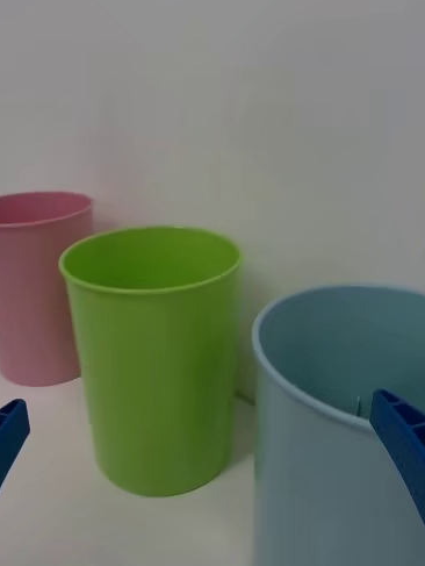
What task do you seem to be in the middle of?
I seem to be sorting or dropping items into different coloured containers.
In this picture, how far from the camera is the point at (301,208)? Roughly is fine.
approximately 442 millimeters
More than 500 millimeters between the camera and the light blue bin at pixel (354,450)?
no
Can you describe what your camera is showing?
I see three open-topped bins, one pink, one green and one light blue, standing on a white surface by a white wall, with dark blue gripper fingers at the edges.
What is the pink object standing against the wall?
A pink open-topped bin
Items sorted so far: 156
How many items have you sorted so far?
I have sorted 156 items so far.
